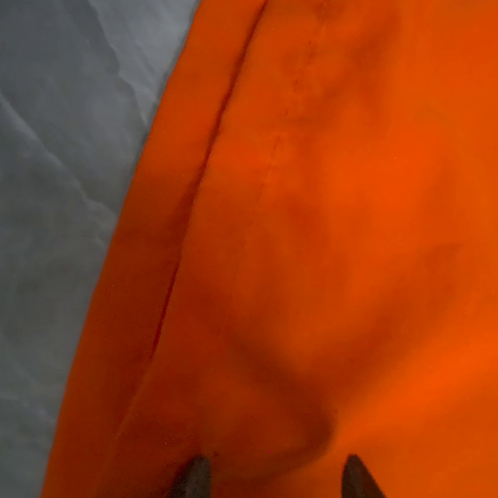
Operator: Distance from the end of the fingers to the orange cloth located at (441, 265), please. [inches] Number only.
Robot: 3.1
